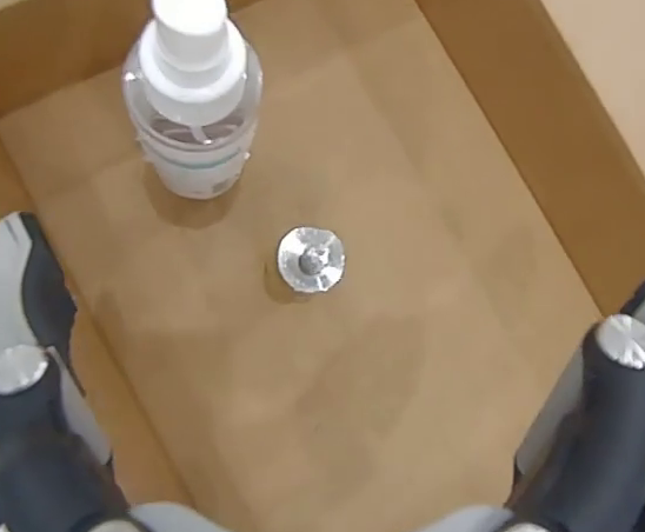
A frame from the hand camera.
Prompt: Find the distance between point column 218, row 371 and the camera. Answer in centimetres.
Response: about 24.3 centimetres

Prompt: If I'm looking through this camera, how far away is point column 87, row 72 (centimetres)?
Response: about 23.5 centimetres

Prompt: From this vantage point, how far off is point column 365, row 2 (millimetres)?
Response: about 258 millimetres

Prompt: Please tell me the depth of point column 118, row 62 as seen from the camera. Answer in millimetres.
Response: about 240 millimetres

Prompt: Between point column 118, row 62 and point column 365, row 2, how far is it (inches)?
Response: about 4.7 inches

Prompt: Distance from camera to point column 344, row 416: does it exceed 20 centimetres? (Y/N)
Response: Y

